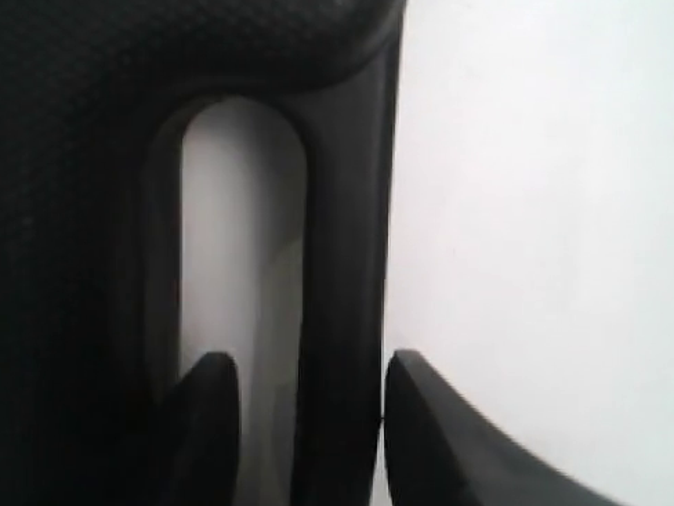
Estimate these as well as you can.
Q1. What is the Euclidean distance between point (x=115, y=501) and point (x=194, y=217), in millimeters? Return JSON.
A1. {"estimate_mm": 91}

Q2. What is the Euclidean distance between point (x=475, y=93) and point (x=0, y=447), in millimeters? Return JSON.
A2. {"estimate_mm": 115}

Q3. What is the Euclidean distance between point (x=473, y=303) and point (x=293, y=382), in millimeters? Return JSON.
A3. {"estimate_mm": 46}

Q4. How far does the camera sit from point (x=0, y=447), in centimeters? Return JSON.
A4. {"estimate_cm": 9.7}

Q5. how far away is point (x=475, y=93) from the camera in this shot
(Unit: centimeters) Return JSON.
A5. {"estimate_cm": 15.2}

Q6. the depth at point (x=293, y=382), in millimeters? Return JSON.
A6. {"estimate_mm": 160}

